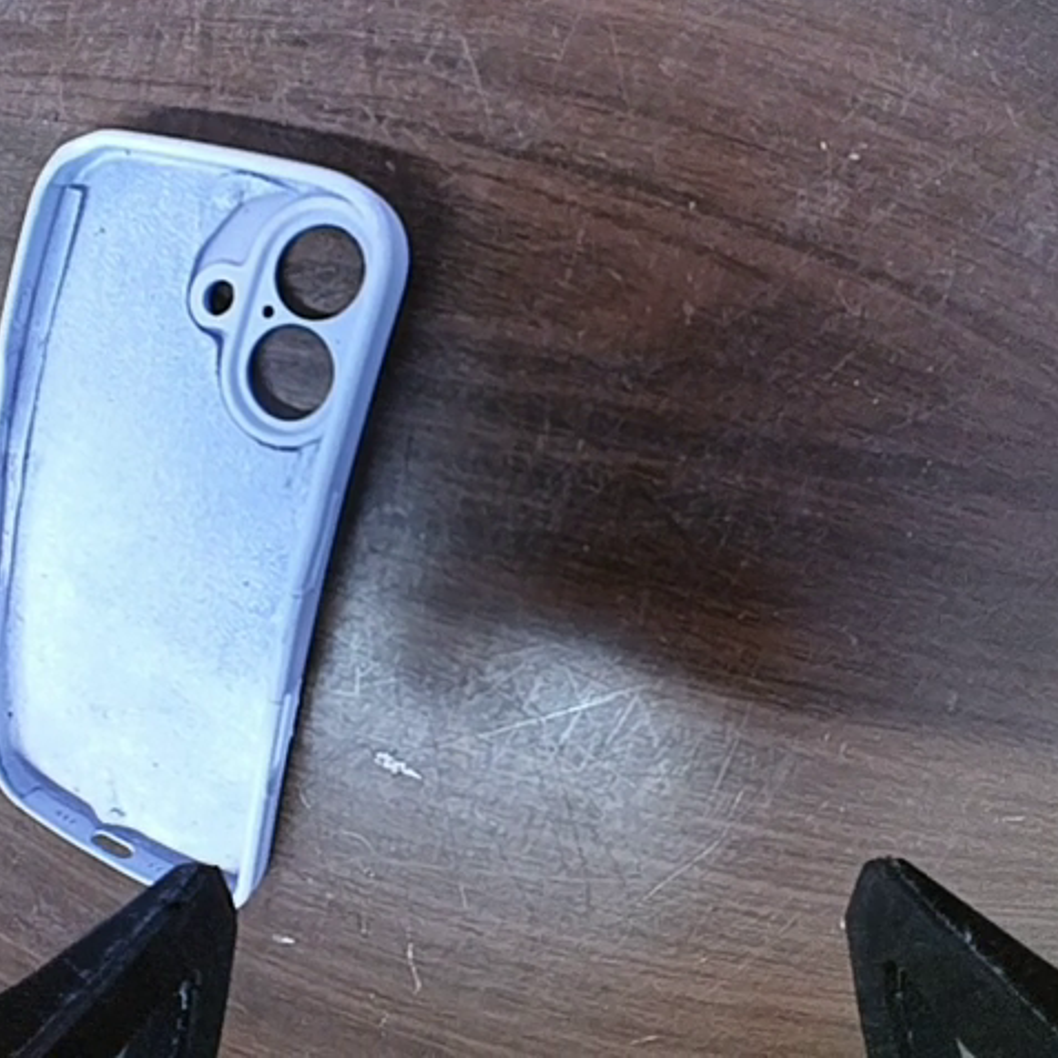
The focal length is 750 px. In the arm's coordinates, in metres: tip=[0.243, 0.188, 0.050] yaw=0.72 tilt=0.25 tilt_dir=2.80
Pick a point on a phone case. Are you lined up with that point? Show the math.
Phone case: pixel (156, 513)
Spot straight below the gripper: (570, 773)
Error right in the picture ≈ -0.076 m
Error up in the picture ≈ 0.050 m
Picture right, in the arm's axes = (cos(yaw), sin(yaw)) = (cos(0.72), sin(0.72)) = (0.752, 0.659)
Picture up, in the arm's axes = (-sin(yaw), cos(yaw)) = (-0.659, 0.752)
Move = error right · picture right + error up · picture up = -0.076 · (0.752, 0.659) + 0.050 · (-0.659, 0.752) = (-0.090, -0.012) m
Goal = tip + move = (0.243, 0.188) + (-0.090, -0.012) = (0.153, 0.176) m
Distance to move = √((-0.090)² + (-0.012)²) = 0.091 m
Lined up (within 0.02 m)? 0.091 ≥ 0.02, so no
